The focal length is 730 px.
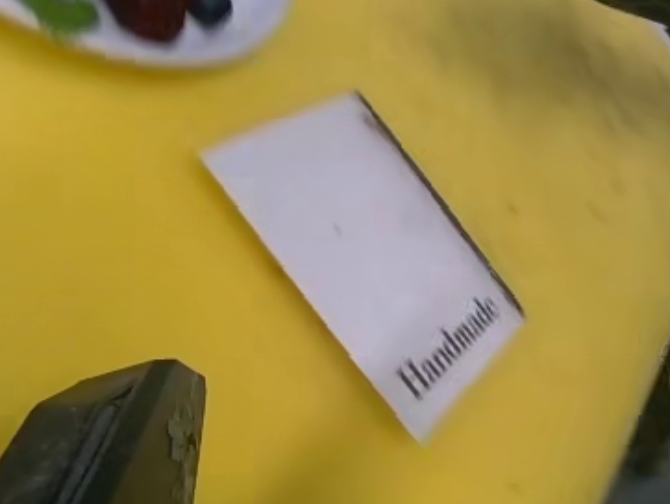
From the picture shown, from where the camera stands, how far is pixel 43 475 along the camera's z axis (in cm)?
6.7

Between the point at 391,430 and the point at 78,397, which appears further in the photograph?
the point at 391,430

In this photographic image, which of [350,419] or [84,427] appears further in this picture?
[350,419]

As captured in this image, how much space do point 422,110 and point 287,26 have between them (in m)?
0.052

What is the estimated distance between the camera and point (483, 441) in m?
0.181

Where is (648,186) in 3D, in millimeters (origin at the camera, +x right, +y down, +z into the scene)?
(137, -28, 317)

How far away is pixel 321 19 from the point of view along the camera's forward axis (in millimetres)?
228

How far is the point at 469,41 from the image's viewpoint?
28.1 centimetres

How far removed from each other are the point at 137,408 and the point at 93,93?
10.0cm

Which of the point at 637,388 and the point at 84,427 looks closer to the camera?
the point at 84,427

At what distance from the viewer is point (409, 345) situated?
0.581 feet

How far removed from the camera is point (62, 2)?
0.157 meters

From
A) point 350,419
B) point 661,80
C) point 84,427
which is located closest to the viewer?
point 84,427

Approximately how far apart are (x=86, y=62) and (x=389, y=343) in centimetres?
9.0

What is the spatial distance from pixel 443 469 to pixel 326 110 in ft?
0.327

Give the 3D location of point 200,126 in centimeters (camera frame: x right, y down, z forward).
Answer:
(-3.1, -2.8, 17.4)

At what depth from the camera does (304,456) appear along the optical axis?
14.5 cm

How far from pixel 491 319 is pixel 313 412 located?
2.85 inches

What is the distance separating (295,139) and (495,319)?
0.244 ft

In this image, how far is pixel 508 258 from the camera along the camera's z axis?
0.750 ft

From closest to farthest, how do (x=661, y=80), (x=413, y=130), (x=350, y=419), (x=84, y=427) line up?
(x=84, y=427)
(x=350, y=419)
(x=413, y=130)
(x=661, y=80)

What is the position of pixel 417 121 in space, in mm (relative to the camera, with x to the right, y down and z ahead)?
(26, -40, 234)

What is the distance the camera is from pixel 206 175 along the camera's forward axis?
16.9 centimetres
